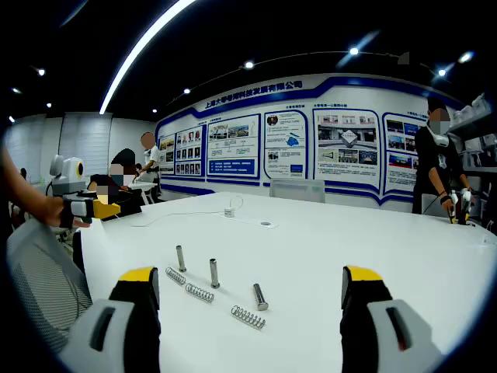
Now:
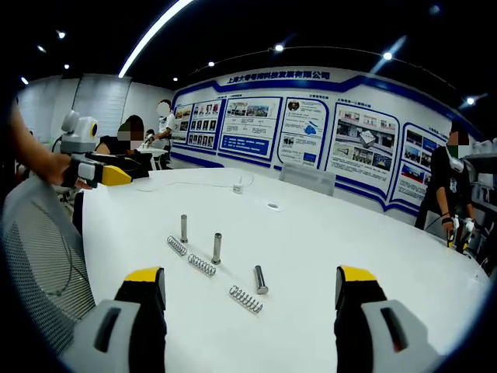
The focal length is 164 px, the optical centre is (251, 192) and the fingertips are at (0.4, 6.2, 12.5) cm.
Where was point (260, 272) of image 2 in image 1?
[258, 289]
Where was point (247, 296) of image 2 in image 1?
[249, 314]
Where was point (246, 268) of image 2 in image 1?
[245, 287]
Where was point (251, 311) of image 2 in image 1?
[254, 328]
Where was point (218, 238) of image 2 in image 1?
[213, 264]
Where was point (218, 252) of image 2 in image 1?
[216, 277]
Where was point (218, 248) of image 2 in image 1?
[215, 272]
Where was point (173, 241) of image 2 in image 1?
[171, 271]
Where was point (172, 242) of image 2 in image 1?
[171, 273]
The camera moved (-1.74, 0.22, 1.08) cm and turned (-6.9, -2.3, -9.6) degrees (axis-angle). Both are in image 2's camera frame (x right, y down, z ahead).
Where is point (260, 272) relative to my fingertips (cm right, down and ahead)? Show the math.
Same point in image 1: (258, 289)
Lens distortion: too large to triangulate
Estimated depth ~ 24.6 cm
Right of the camera ~ 1.4 cm
Down from the camera ~ 13.2 cm
From the fingertips = (right, down, depth) - fingertips = (1.4, 13.2, 24.6) - (0.4, 6.2, 12.5) = (1.0, 7.0, 12.1) cm
Between the fingers? no
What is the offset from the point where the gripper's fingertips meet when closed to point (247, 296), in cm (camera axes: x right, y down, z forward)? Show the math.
Same point in image 1: (249, 314)
Lens distortion: too large to triangulate
Estimated depth ~ 19.6 cm
Right of the camera ~ -0.6 cm
Down from the camera ~ 14.6 cm
From the fingertips = (right, down, depth) - fingertips = (-0.6, 14.6, 19.6) - (0.4, 6.2, 12.5) = (-1.0, 8.4, 7.1) cm
Between the fingers? no
